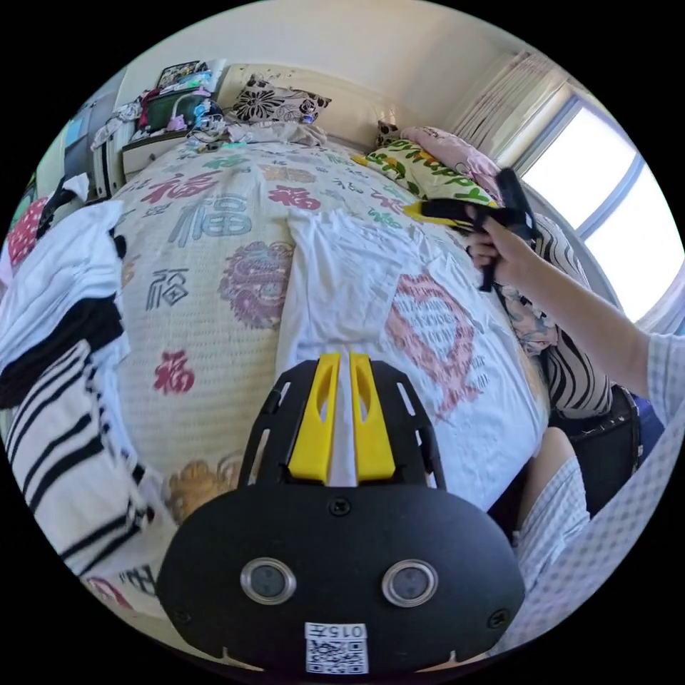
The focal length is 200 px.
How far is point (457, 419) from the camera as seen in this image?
24.3 centimetres

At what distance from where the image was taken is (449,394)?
0.257 meters

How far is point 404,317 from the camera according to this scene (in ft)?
0.941

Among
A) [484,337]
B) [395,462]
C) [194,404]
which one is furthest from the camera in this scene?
[484,337]

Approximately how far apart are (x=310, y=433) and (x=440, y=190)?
43.84 inches

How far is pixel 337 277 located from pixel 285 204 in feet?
0.708

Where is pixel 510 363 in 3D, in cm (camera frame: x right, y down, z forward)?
(40.0, 3.0, 38.7)

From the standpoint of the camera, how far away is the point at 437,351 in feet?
0.929

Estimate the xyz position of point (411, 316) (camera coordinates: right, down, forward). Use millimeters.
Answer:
(101, -53, 294)

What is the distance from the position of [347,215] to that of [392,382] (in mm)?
409

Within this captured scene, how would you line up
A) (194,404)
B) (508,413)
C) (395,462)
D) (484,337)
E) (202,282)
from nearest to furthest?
1. (395,462)
2. (194,404)
3. (202,282)
4. (508,413)
5. (484,337)

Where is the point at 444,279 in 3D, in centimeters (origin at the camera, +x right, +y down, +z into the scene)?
(22.4, -16.1, 40.2)

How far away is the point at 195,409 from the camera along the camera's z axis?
0.143 m

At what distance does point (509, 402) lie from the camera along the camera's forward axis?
0.312 m

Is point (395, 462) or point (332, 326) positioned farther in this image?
point (332, 326)

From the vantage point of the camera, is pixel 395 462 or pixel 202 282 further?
pixel 202 282

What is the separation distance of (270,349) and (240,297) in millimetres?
71

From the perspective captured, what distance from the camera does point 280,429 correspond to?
0.243ft

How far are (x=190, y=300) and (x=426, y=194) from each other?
108.0 centimetres

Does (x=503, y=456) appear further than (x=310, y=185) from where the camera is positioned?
No

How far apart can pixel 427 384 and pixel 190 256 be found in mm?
352

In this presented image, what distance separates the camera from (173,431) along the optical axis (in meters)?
0.126

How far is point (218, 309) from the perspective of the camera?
0.186 m
